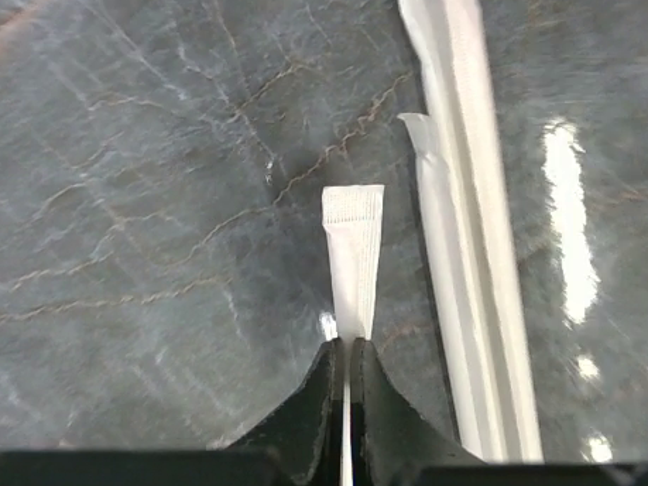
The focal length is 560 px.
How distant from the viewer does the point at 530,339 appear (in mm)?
163

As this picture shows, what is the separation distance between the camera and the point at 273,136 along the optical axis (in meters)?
0.146

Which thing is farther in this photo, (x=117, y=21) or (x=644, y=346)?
(x=644, y=346)

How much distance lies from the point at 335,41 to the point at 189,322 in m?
0.088

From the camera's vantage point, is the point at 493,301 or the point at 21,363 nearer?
the point at 493,301

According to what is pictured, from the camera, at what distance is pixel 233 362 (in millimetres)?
169

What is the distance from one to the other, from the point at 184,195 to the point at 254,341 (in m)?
0.048

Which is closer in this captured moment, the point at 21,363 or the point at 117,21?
the point at 117,21

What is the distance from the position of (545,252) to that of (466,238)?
2.6 centimetres

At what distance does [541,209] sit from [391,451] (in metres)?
0.097

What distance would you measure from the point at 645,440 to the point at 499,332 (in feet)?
0.236

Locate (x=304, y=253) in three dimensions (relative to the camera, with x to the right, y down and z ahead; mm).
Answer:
(-5, 3, 156)

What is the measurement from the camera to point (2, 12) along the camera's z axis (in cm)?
13.9

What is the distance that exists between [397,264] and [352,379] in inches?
2.03

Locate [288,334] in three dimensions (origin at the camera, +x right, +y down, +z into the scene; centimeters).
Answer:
(-1.0, 2.7, 16.5)

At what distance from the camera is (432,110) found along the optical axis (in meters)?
0.138

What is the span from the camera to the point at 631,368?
0.539 ft

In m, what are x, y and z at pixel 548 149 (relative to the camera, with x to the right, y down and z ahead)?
(0.059, -0.025, 0.143)

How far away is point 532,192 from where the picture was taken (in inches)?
5.80

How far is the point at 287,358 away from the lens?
168 millimetres

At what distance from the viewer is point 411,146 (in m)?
0.144
